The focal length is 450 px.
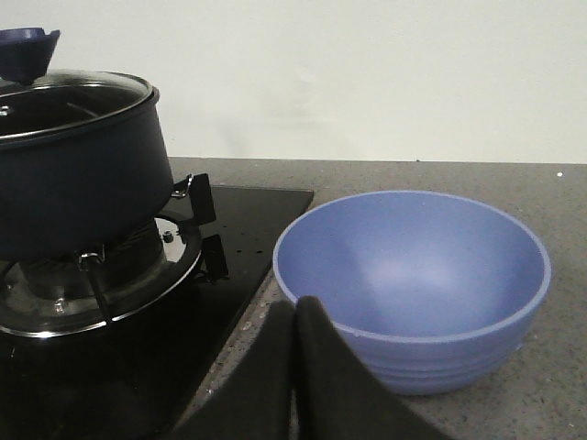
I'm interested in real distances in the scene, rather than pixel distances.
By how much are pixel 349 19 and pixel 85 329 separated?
41.3cm

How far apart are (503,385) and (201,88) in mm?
493

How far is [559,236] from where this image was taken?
1.242ft

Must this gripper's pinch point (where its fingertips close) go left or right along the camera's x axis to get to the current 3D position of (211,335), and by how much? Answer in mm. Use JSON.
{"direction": "left", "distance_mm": 59}

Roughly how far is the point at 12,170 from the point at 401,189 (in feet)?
1.159

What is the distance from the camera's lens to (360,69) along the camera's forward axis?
53.2 centimetres

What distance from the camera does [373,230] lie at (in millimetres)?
322

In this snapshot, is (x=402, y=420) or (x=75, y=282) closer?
(x=402, y=420)

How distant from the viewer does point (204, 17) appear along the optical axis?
55.3 centimetres

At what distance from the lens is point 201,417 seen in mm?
66

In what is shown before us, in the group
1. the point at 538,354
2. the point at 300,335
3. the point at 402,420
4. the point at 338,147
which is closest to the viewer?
the point at 402,420

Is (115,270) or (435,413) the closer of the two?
(435,413)

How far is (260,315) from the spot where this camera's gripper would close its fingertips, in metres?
0.216

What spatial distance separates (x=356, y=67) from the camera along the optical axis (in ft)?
1.748

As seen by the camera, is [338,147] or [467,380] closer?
[467,380]

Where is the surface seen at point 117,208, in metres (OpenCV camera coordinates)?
(-0.124, -0.001, 0.313)

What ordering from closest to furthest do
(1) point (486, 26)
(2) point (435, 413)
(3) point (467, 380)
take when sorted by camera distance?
(3) point (467, 380)
(2) point (435, 413)
(1) point (486, 26)

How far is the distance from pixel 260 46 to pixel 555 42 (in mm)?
325

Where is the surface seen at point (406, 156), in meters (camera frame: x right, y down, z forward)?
(0.138, -0.068, 0.565)

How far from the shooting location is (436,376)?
7.74 inches

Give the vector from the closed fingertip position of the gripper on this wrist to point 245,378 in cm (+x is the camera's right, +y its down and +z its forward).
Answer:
(-1.0, -0.3, -4.0)

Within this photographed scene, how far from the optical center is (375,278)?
32.3cm

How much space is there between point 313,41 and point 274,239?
25.9cm

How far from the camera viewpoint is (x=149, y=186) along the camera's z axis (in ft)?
1.098

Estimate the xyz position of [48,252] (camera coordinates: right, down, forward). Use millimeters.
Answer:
(-164, 28, 299)

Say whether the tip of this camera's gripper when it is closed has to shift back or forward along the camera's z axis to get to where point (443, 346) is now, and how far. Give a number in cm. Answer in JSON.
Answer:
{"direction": "forward", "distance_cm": 6.8}

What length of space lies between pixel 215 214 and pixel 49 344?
0.569 feet
